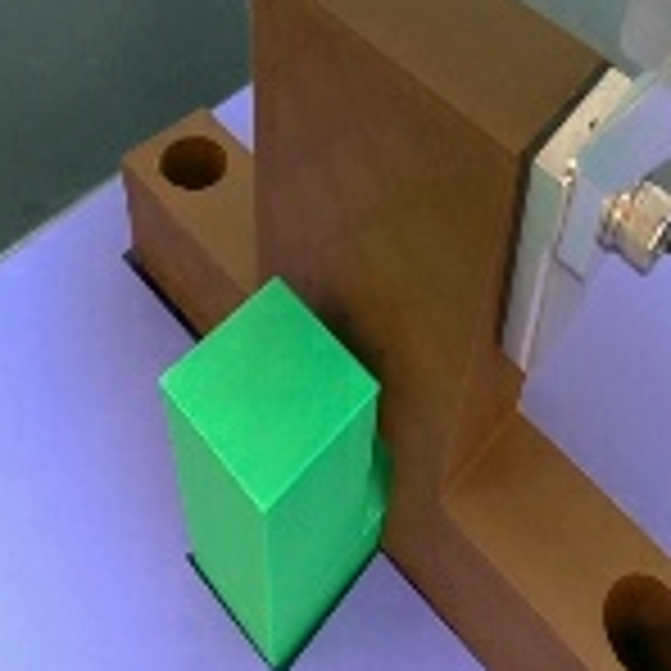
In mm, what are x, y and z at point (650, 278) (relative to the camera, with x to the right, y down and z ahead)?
(105, -14, 231)

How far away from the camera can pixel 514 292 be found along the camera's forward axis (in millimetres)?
120

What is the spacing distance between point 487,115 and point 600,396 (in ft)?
0.40

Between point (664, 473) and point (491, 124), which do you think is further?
point (664, 473)

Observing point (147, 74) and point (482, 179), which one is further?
point (147, 74)

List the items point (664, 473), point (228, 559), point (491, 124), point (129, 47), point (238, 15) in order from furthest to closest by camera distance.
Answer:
1. point (238, 15)
2. point (129, 47)
3. point (664, 473)
4. point (228, 559)
5. point (491, 124)

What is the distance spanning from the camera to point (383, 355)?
5.74 inches

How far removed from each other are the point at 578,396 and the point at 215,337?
0.380ft

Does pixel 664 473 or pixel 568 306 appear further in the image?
pixel 664 473

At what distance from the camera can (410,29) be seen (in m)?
0.12

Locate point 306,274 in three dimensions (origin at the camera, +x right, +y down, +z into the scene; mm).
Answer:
(-6, -10, 156)

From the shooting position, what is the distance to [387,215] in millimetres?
127

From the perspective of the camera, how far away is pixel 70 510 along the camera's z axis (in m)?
0.18

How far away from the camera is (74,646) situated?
164 millimetres

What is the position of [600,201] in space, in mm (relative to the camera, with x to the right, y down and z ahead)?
(39, -15, 101)

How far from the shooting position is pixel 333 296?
151 mm

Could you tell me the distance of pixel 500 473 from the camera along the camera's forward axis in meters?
0.16

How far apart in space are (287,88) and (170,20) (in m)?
0.21

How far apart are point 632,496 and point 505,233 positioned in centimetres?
10.7

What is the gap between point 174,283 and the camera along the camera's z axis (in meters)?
0.21

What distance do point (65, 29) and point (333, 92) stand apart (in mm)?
207

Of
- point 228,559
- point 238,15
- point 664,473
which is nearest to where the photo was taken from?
point 228,559

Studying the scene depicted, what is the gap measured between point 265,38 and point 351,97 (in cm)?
2.3
